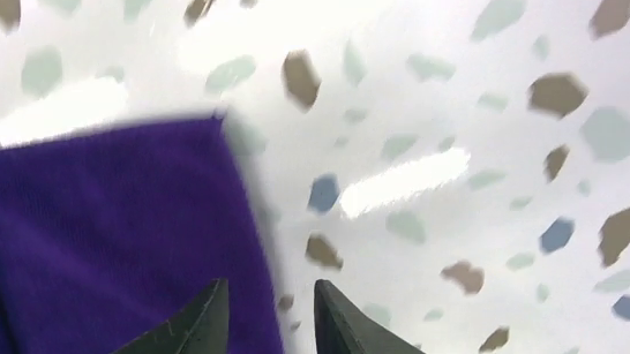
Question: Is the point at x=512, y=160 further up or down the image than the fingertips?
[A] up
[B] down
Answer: [A] up

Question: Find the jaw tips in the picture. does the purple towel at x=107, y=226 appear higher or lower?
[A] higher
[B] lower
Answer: [A] higher

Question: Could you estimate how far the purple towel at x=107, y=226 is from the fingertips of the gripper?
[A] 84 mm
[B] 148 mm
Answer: [A] 84 mm

